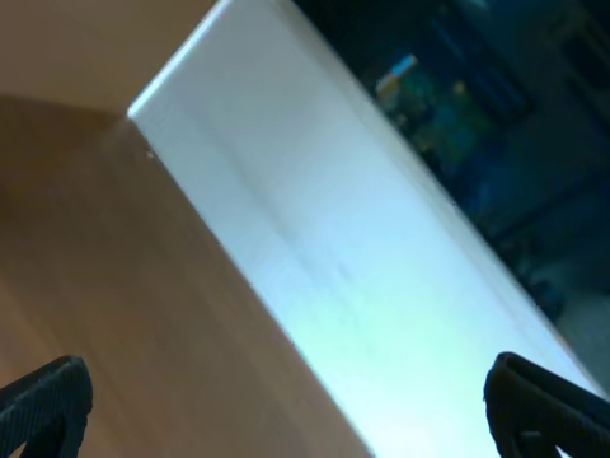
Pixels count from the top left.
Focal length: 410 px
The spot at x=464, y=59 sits 93.7 centimeters from the camera.
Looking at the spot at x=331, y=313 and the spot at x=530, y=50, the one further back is the spot at x=530, y=50.
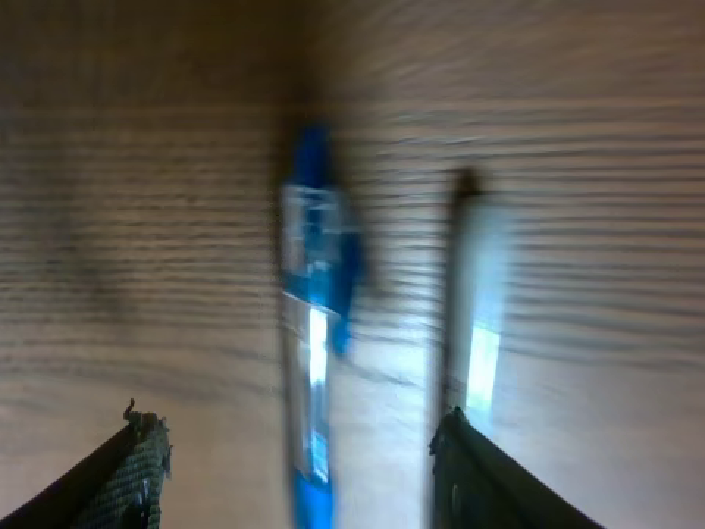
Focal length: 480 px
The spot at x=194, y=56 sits 8.2 centimeters from the camera.
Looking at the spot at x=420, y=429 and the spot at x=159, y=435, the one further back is the spot at x=420, y=429.
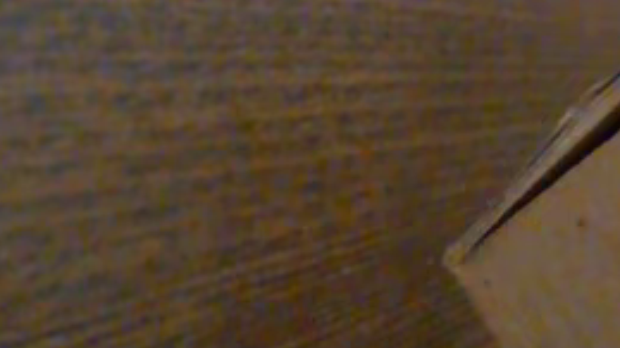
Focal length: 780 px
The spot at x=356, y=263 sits 8.9 centimeters from the camera.
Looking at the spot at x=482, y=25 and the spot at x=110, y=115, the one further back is the spot at x=482, y=25.
